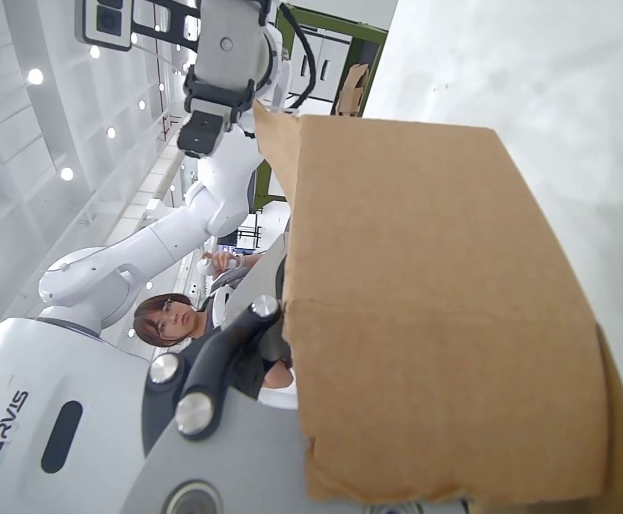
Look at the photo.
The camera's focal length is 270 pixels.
What's the z-distance of the point at 166,76 from the camera? Measure in m. No need to be exact.
~5.4 metres
What's the z-distance of the point at 129,187 from the camera? Measure in m. No need to be exact.
~5.2 metres
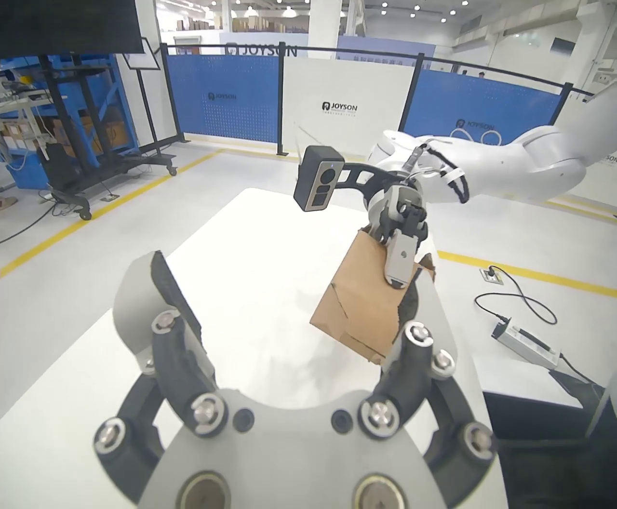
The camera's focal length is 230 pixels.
What's the z-distance of the carton at 361,299 from the camera? Measure in m. No need to be exact.
~0.2 metres
What's the z-distance of the point at 206,56 from the camera? Measure in m. No need to be exact.
~2.6 metres
